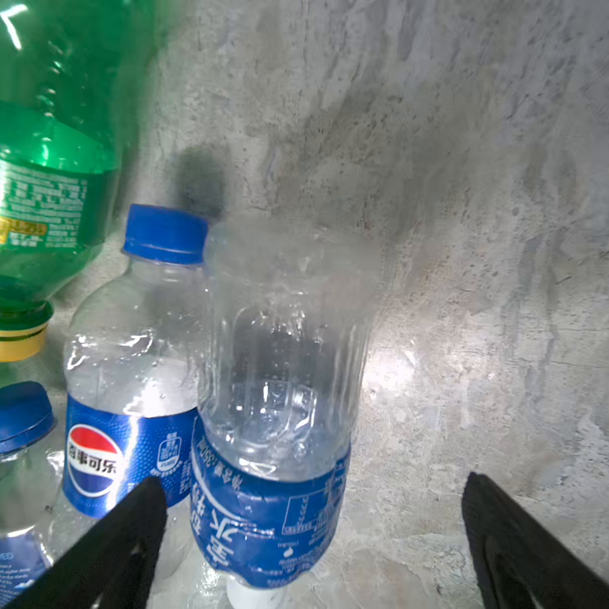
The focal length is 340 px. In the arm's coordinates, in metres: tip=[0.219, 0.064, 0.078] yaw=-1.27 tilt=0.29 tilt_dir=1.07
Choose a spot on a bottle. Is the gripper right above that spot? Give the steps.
Bottle: at (275, 402)
Spot straight below the gripper: (319, 449)
Offset right in the image ≈ -0.015 m
Offset up in the image ≈ 0.014 m
Image right, in the arm's axes = (cos(yaw), sin(yaw)) = (cos(-1.27), sin(-1.27)) = (0.296, -0.955)
Image up, in the arm's axes = (-sin(yaw), cos(yaw)) = (0.955, 0.296)
Move = offset right × image right + offset up × image up = -0.015 × (0.296, -0.955) + 0.014 × (0.955, 0.296) = (0.009, 0.018) m
New position = tip + move = (0.219, 0.064) + (0.009, 0.018) = (0.228, 0.082) m
Length of the move = √(0.009² + 0.018²) = 0.02012 m
Lined up (within 0.02 m)? 0.02012 ≥ 0.02, so no
